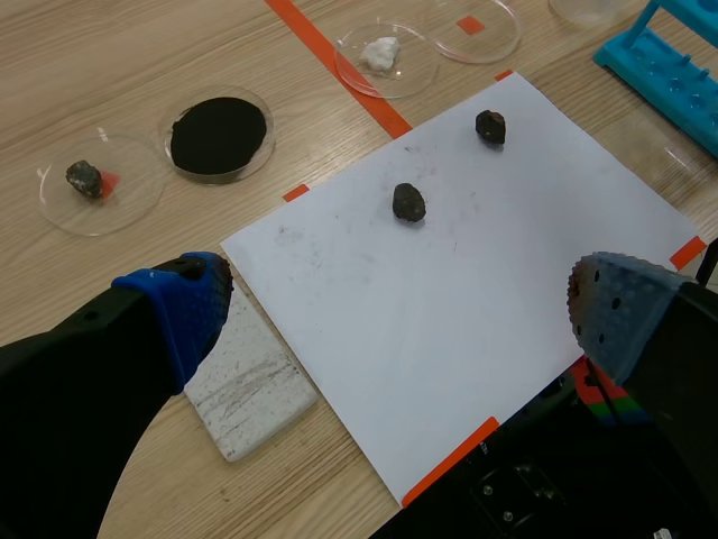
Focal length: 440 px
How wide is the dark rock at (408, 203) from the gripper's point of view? That'd be about 2.3 centimeters.
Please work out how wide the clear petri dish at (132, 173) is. About 9.2 centimeters.
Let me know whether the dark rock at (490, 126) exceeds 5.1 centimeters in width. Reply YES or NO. NO
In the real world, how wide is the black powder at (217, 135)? Somewhere near 7.4 centimeters.
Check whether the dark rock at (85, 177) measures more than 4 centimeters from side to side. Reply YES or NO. NO
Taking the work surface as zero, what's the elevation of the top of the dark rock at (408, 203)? Its top is 1.5 centimeters up.
